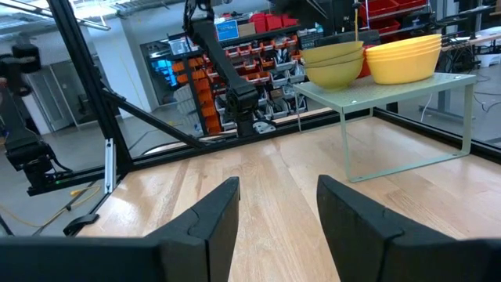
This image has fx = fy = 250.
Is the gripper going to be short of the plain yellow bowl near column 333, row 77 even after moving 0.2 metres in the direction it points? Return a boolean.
True
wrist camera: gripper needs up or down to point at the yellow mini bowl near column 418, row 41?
Up.
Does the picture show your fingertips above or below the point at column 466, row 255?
Above.
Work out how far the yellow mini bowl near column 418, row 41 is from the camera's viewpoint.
0.396 metres.
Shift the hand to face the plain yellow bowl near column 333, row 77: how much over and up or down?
0.143 metres right; 0.003 metres up.
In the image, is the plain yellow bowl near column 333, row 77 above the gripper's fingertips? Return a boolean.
True.
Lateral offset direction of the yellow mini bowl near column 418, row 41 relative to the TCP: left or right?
Right.
